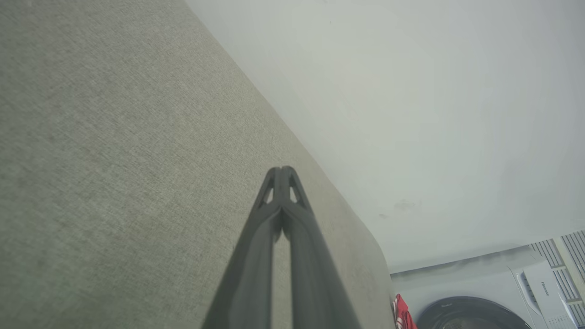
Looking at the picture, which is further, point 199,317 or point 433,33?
point 433,33

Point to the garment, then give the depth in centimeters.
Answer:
(402, 312), 51.6 centimeters

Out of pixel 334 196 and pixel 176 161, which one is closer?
pixel 176 161

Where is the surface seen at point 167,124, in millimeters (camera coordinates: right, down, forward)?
(-116, -30, 209)

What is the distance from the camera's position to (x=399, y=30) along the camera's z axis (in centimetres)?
51.9

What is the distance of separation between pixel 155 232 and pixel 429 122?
2.351 ft

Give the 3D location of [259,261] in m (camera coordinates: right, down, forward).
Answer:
(-0.009, 0.029, 0.061)

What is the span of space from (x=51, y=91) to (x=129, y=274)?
13.2 cm

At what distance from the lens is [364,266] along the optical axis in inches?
18.27

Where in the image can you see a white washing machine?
[475, 296]

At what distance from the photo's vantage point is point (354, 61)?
56.6cm

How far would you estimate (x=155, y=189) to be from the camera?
17.5cm

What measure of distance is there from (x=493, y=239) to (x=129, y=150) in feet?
4.392

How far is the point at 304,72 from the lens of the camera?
59.2 centimetres

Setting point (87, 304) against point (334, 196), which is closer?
point (87, 304)

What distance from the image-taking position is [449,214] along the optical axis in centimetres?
87.4

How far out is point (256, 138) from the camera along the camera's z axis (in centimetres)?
32.7

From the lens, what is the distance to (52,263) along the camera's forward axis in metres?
0.114

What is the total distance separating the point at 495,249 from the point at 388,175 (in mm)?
745
